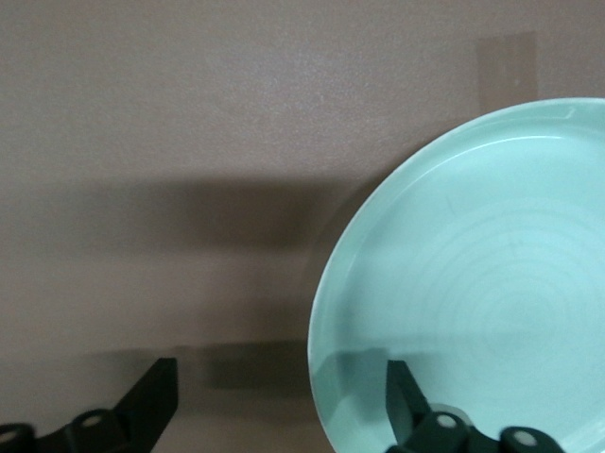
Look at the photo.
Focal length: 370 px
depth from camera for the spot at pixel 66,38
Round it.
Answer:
13 cm
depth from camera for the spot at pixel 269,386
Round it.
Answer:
16 cm
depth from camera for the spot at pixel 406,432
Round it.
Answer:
12 cm
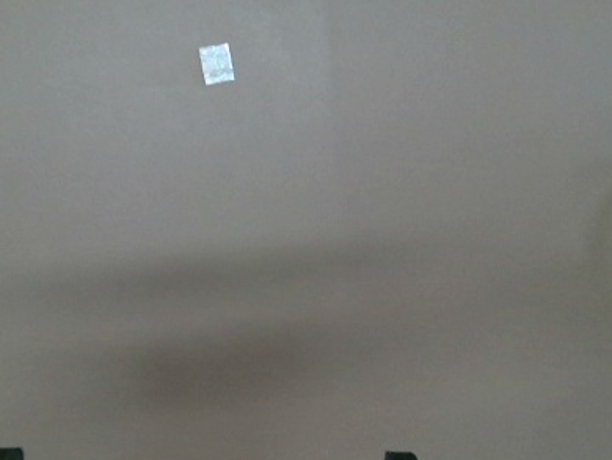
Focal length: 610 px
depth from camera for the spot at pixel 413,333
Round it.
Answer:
54 cm
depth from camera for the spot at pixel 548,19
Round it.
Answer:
52 cm
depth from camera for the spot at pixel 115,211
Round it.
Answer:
49 cm
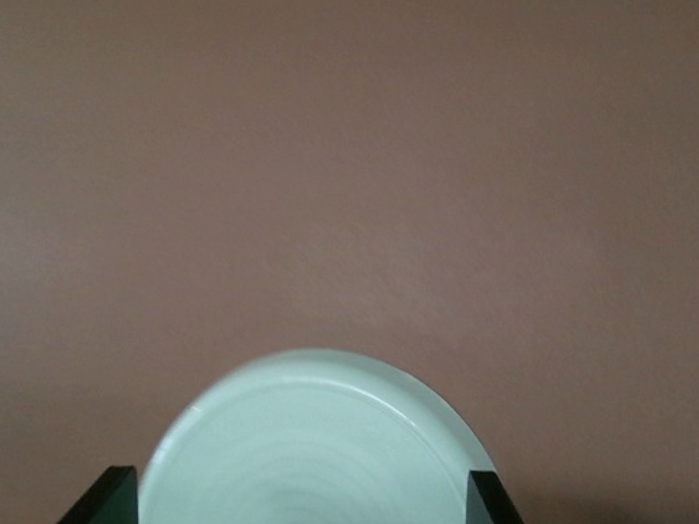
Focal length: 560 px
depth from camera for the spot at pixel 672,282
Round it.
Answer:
23 cm
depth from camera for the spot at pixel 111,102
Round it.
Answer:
33 cm
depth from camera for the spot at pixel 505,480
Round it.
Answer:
23 cm
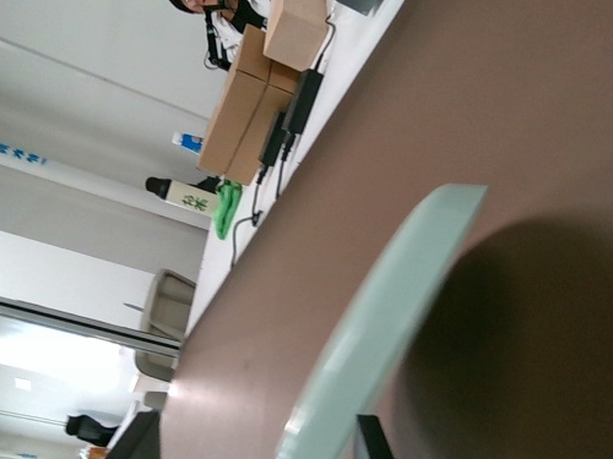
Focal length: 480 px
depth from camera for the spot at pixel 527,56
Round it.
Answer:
30 cm
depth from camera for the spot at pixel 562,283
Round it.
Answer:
22 cm
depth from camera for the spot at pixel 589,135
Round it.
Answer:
24 cm
